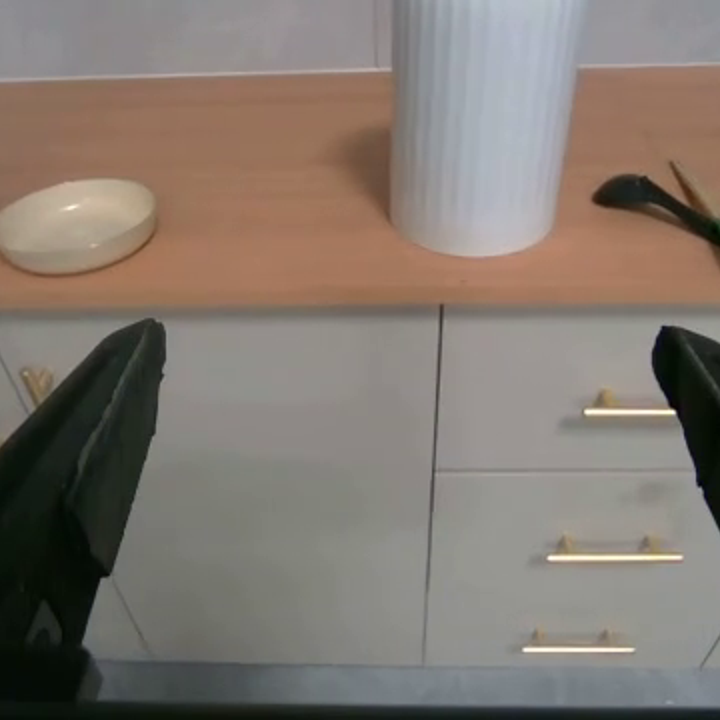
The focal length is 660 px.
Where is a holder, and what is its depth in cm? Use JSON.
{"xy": [485, 121], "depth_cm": 42.7}
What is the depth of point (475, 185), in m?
0.454
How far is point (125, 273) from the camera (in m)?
0.479
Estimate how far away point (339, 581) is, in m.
0.755
